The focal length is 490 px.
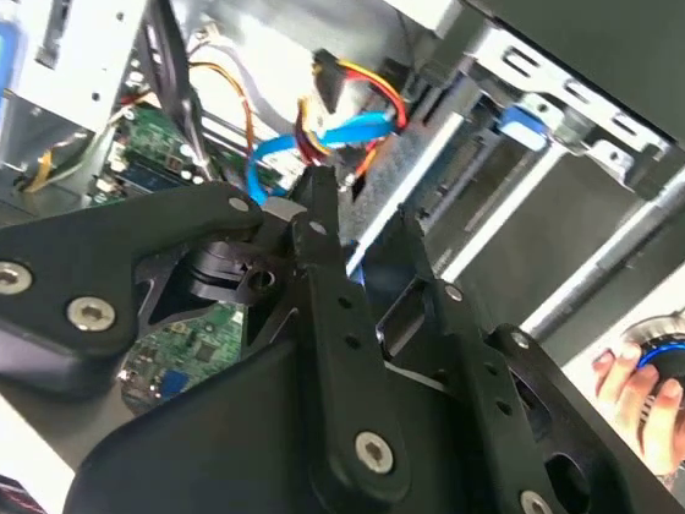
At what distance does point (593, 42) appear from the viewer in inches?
5.86

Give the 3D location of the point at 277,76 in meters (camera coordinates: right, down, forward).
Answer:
(-0.044, -0.120, 0.318)

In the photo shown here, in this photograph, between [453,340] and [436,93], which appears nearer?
[453,340]

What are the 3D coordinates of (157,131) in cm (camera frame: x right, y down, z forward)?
(-12.6, -8.5, 32.2)

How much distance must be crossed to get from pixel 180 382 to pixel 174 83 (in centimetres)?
32.0

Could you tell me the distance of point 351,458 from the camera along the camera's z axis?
6.1 cm

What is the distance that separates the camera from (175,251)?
91mm

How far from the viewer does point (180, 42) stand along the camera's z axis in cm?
19.2

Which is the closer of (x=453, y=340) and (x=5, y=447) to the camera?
(x=5, y=447)

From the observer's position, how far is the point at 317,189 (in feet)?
0.451

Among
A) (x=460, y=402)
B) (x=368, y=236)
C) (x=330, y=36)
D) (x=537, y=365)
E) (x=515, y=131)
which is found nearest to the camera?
(x=460, y=402)

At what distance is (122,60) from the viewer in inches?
6.35

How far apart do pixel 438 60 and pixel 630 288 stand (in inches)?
4.79

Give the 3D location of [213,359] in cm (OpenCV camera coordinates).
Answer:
(-11.7, 9.3, 43.9)

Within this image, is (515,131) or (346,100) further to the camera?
(346,100)

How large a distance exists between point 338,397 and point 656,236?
0.170 m

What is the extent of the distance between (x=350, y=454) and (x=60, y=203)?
35.6cm

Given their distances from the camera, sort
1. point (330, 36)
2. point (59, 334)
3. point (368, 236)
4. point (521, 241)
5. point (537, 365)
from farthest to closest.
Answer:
point (330, 36)
point (521, 241)
point (368, 236)
point (537, 365)
point (59, 334)

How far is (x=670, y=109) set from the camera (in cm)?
16.0

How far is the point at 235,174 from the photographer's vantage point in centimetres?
28.1

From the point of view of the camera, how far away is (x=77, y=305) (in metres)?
0.065

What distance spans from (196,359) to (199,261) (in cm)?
36.1
